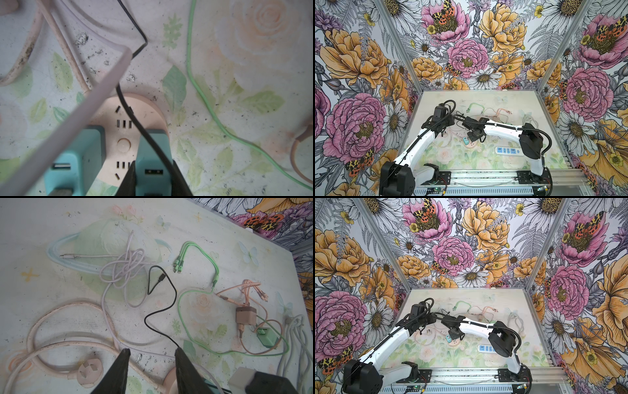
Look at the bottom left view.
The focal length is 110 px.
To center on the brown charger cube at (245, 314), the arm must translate right.
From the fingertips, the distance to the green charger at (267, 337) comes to seventeen inches.
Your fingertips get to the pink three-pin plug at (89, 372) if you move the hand four inches left, four inches down and two inches forward.
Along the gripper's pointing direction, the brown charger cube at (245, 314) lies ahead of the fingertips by seven inches.
